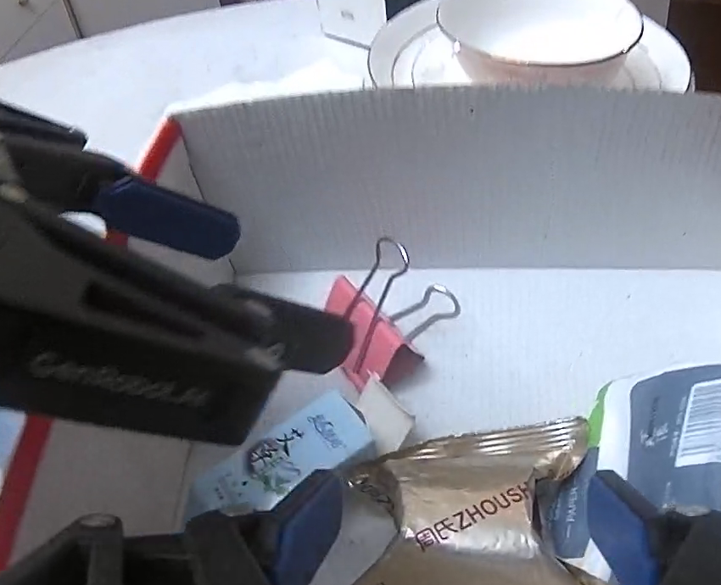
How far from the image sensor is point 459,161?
269mm

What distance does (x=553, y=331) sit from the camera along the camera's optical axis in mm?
287

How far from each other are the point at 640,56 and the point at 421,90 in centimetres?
20.6

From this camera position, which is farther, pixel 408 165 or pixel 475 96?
pixel 408 165

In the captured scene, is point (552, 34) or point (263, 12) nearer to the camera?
point (552, 34)

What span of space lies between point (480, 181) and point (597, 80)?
95mm

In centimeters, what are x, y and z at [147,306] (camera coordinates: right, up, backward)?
(-3.9, -0.2, -10.9)

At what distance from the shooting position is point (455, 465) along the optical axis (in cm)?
21.4

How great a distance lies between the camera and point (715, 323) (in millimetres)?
272

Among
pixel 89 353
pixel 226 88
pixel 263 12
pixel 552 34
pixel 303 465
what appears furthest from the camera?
pixel 263 12

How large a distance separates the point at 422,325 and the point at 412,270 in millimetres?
36

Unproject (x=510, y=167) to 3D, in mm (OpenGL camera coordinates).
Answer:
(64, 55, -266)

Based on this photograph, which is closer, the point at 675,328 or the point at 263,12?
the point at 675,328

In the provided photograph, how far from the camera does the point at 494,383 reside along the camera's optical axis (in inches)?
10.84

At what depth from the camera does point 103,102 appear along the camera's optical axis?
0.517 metres

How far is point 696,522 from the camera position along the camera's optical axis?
81 millimetres

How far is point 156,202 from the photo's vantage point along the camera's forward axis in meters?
0.192

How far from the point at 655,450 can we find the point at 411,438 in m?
0.107

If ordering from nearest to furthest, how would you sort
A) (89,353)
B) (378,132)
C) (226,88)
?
1. (89,353)
2. (378,132)
3. (226,88)

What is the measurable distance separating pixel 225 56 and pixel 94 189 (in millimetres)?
389

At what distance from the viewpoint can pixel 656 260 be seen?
293mm

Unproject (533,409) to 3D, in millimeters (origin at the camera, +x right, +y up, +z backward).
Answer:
(75, -51, -264)
